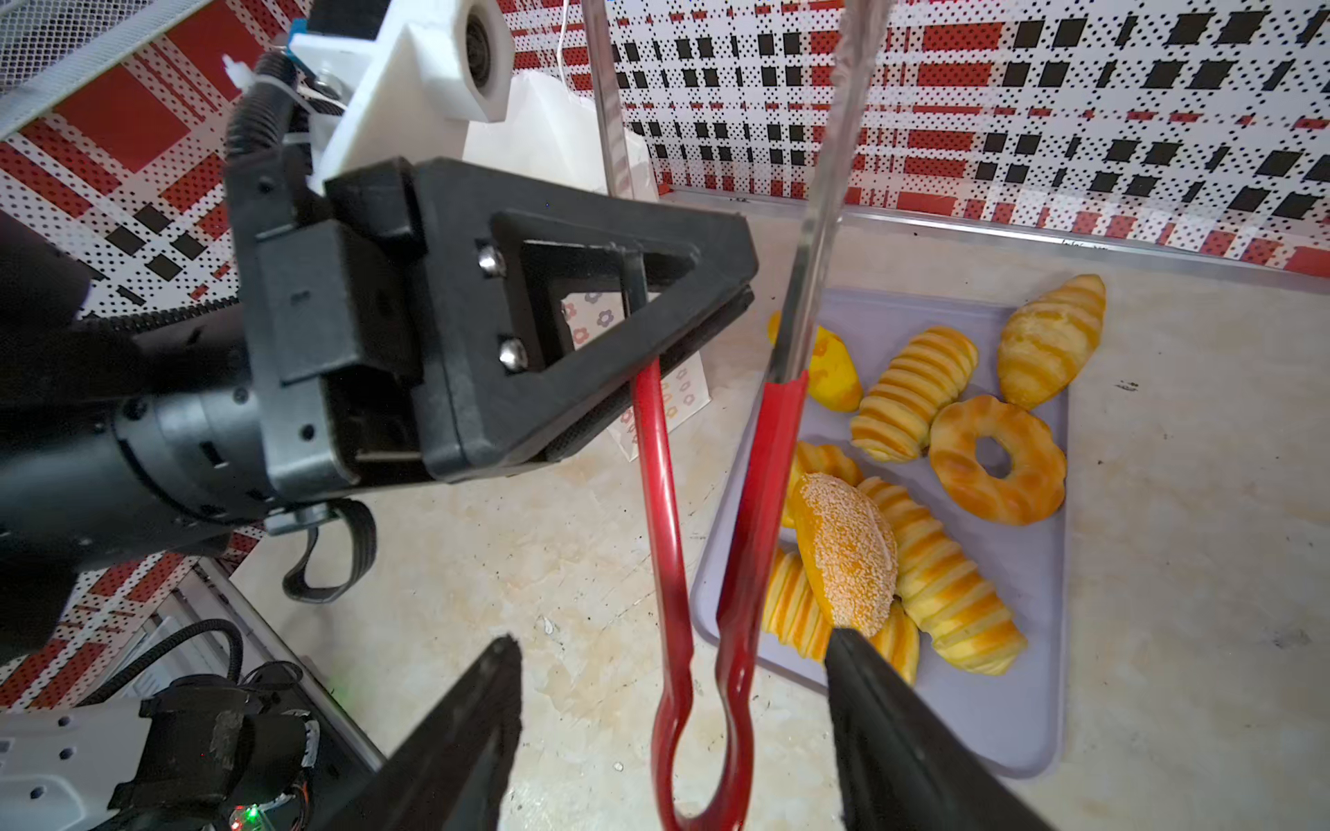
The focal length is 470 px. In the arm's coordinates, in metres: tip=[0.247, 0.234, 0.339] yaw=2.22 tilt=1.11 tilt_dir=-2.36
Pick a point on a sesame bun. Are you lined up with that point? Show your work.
Sesame bun: at (846, 555)
Going straight down, the gripper lands at: (697, 689)
Gap right in the picture: about 0.063 m
Gap up in the picture: about 0.091 m
Picture right, in the arm's axes = (cos(yaw), sin(yaw)) = (cos(2.22), sin(2.22)) = (-0.605, 0.797)
Picture up, in the arm's axes = (-sin(yaw), cos(yaw)) = (-0.797, -0.605)
Move = gap right * picture right + gap up * picture up = 0.063 * (-0.605, 0.797) + 0.091 * (-0.797, -0.605) = (-0.111, -0.005) m
Goal = tip + move = (0.247, 0.234) + (-0.111, -0.005) = (0.136, 0.229) m
Distance to move = sqrt((-0.111)^2 + (-0.005)^2) = 0.111 m
Lined up (within 0.02 m)? 0.111 >= 0.02, so no
